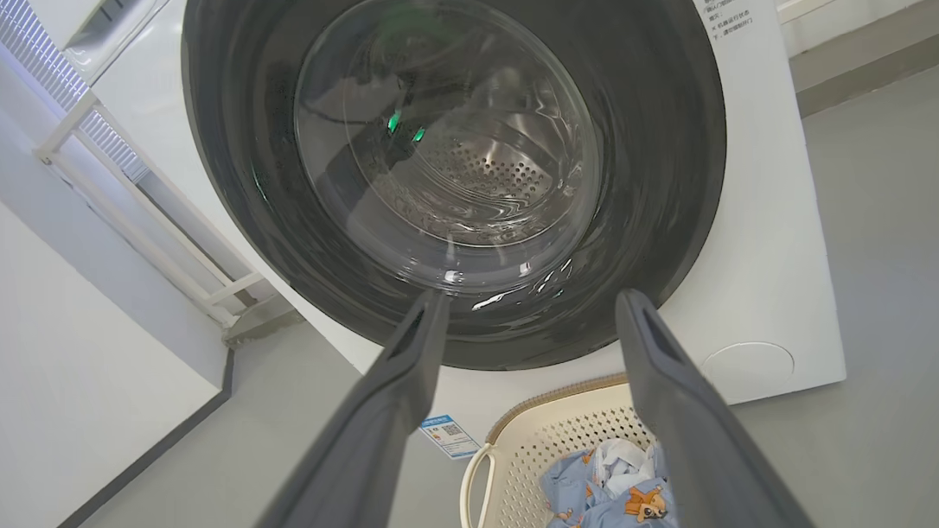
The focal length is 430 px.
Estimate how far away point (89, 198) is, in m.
1.05
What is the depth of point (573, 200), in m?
0.41
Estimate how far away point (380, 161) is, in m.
0.44
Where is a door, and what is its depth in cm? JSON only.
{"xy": [658, 140], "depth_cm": 33.2}
